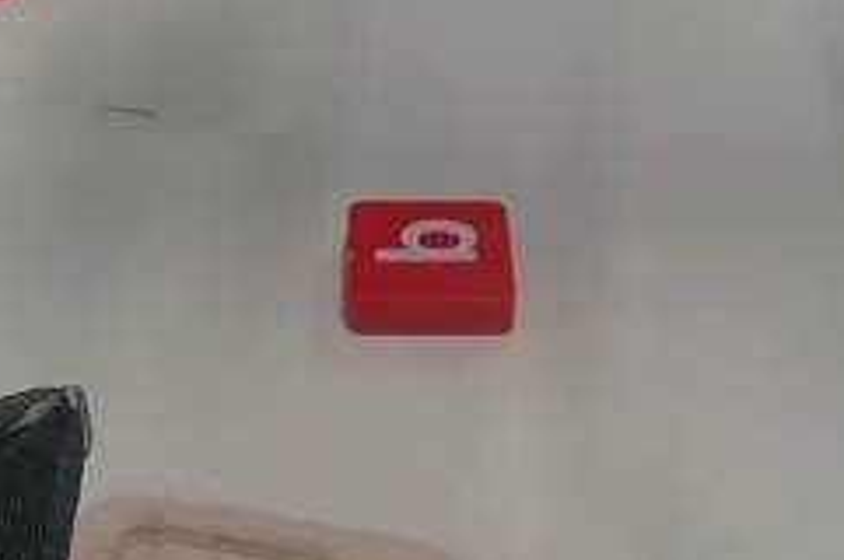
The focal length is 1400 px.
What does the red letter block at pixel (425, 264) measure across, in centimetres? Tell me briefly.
That'd be about 3.1 cm.
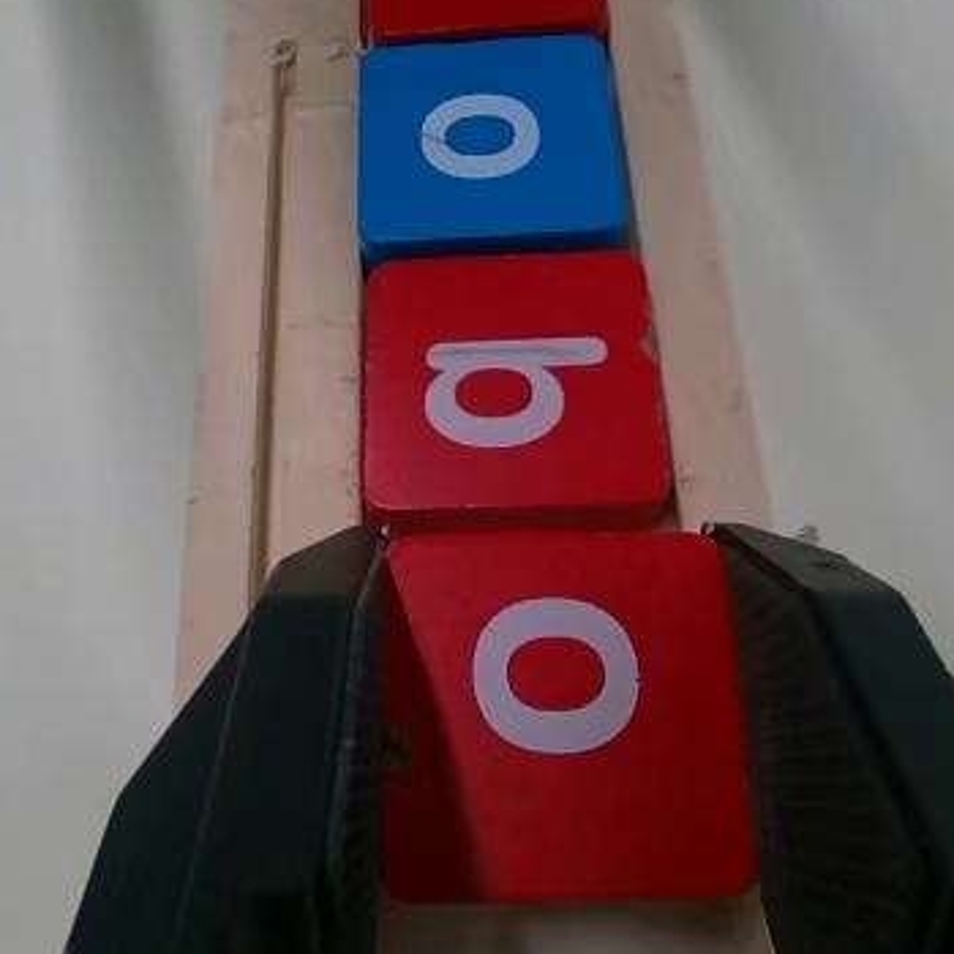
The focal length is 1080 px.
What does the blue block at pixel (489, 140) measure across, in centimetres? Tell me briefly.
That'd be about 3.1 cm.
